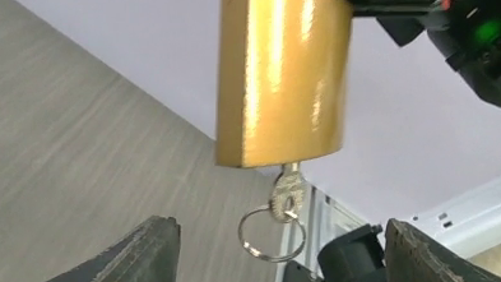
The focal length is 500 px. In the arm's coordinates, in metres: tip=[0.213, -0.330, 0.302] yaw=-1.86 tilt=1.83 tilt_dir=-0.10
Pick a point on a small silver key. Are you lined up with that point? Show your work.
Small silver key: at (290, 184)
Spot straight below the gripper: below the image
Error right in the image ≈ -0.004 m
Error up in the image ≈ 0.008 m
Image right, in the arm's axes = (cos(yaw), sin(yaw)) = (cos(-1.86), sin(-1.86)) = (-0.285, -0.958)
Image up, in the arm's axes = (-sin(yaw), cos(yaw)) = (0.958, -0.285)
Move = error right * image right + error up * image up = -0.004 * (-0.285, -0.958) + 0.008 * (0.958, -0.285) = (0.009, 0.002) m
Goal = tip + move = (0.213, -0.330) + (0.009, 0.002) = (0.222, -0.328) m
Distance to move = sqrt(0.009^2 + 0.002^2) = 0.009 m
Lined up (within 0.02 m)? 0.009 < 0.02, so yes
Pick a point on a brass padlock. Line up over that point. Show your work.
Brass padlock: at (284, 24)
Spot straight below the gripper: below the image
Error right in the image ≈ -0.033 m
Error up in the image ≈ 0.009 m
Image right, in the arm's axes = (cos(yaw), sin(yaw)) = (cos(-1.86), sin(-1.86)) = (-0.285, -0.958)
Image up, in the arm's axes = (-sin(yaw), cos(yaw)) = (0.958, -0.285)
Move = error right * image right + error up * image up = -0.033 * (-0.285, -0.958) + 0.009 * (0.958, -0.285) = (0.018, 0.029) m
Goal = tip + move = (0.213, -0.330) + (0.018, 0.029) = (0.231, -0.301) m
Distance to move = sqrt(0.018^2 + 0.029^2) = 0.034 m
Lined up already (within 0.02 m)? 0.034 >= 0.02, so no
